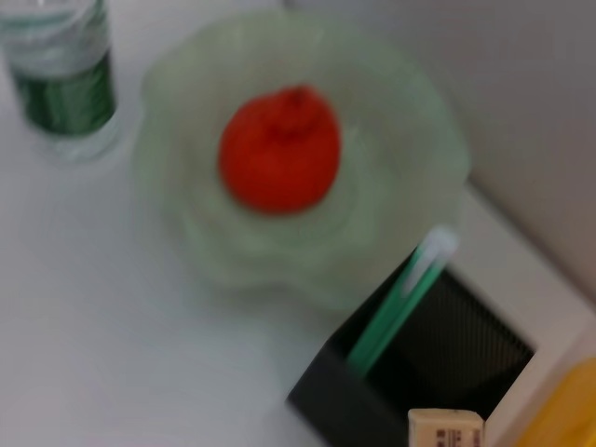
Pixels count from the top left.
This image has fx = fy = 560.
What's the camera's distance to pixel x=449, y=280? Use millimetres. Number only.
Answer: 272
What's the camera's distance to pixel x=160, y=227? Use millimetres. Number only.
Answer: 372
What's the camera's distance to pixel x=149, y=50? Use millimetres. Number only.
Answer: 440
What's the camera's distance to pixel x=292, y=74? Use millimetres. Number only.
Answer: 415
